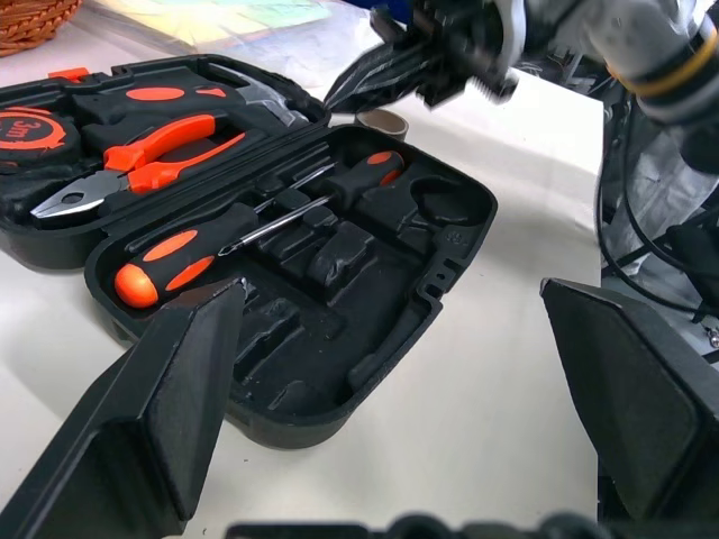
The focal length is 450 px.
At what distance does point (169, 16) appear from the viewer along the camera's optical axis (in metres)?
0.451

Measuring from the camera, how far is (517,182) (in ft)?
1.311

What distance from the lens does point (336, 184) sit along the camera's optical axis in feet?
0.928

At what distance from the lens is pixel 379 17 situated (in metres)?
0.271

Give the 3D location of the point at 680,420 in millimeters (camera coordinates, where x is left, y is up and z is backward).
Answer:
(-45, -21, -61)

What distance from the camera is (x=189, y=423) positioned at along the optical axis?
0.231 feet

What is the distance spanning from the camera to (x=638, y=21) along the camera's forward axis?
0.804 ft

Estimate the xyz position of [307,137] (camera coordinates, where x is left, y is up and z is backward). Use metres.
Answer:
(0.035, 0.093, -0.308)

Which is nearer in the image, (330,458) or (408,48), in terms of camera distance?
(330,458)

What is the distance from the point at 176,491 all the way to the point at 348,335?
145 millimetres

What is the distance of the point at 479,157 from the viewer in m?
0.417

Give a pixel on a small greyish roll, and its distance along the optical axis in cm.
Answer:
(382, 118), 40.9 cm

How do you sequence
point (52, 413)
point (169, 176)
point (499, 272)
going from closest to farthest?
point (52, 413) < point (169, 176) < point (499, 272)

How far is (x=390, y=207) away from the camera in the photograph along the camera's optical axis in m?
0.283

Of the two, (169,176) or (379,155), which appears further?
(379,155)

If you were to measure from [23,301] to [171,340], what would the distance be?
0.171 meters

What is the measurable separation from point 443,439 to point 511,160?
1.049ft

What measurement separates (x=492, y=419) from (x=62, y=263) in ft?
0.700
